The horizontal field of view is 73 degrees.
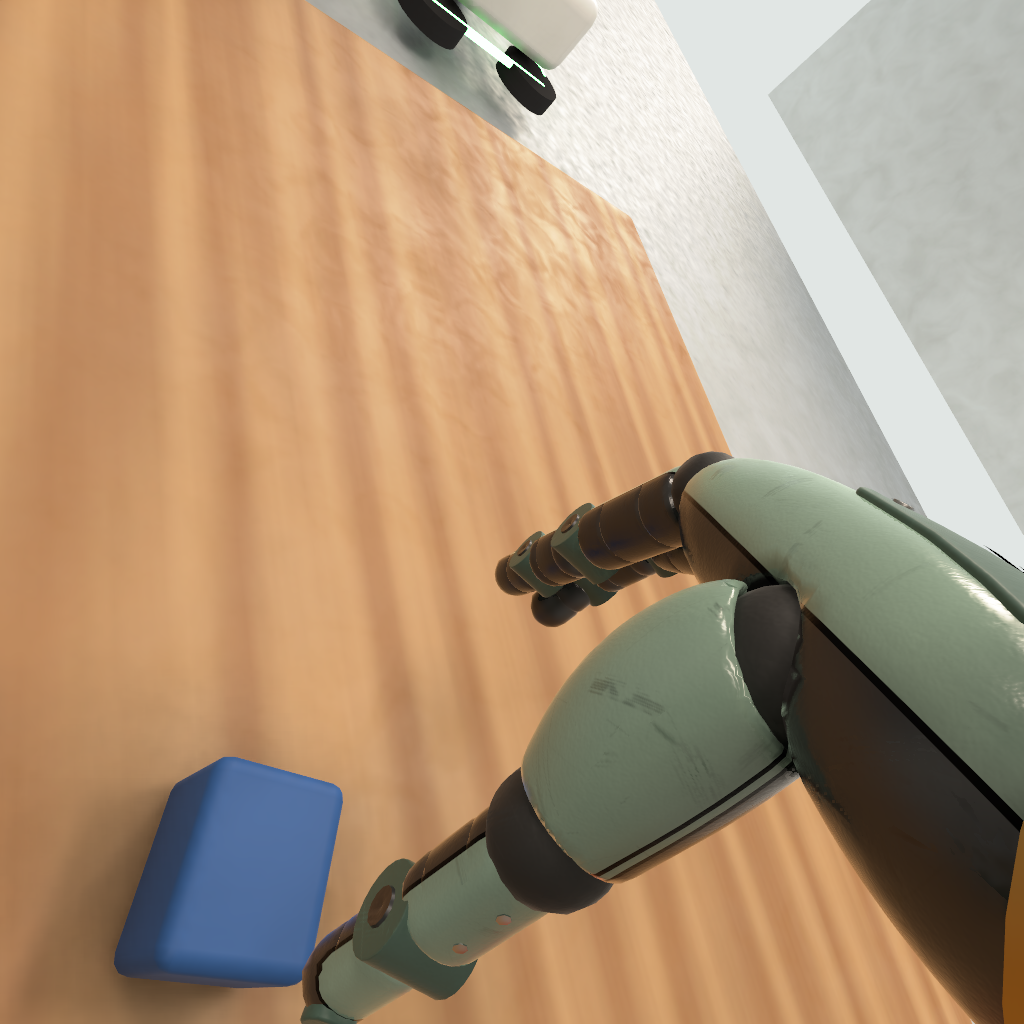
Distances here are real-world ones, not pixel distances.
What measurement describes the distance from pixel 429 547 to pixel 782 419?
3.19 m

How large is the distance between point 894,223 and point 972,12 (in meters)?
2.28

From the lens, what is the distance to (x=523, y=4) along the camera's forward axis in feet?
7.50

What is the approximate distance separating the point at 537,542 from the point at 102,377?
7.37 inches

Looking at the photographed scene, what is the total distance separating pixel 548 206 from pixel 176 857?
1.868ft

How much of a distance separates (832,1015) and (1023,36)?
9983 mm

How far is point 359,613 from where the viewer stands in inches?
11.06

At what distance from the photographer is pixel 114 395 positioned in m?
0.25

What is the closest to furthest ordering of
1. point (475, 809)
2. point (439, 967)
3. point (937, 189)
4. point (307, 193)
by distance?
point (439, 967) < point (475, 809) < point (307, 193) < point (937, 189)

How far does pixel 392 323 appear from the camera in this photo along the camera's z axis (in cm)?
38.1

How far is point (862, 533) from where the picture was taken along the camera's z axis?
0.08 m

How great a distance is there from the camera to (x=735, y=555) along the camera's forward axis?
0.291 feet

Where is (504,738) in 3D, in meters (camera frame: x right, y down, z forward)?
(-0.003, 0.100, 0.302)

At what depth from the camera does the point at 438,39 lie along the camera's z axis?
2.23m

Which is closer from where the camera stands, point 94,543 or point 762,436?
point 94,543

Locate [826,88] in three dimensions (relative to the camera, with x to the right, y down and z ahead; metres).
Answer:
(3.947, -5.314, 8.618)

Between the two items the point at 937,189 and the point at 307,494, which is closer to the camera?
the point at 307,494

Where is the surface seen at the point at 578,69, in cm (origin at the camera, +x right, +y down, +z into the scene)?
(34.4, -228.9, 355.3)

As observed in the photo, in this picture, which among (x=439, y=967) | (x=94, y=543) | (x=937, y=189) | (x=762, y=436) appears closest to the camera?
(x=439, y=967)

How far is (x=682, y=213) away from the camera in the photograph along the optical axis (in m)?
3.65

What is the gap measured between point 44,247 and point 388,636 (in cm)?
19.9

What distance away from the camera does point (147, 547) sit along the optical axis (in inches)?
9.26

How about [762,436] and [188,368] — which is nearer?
[188,368]
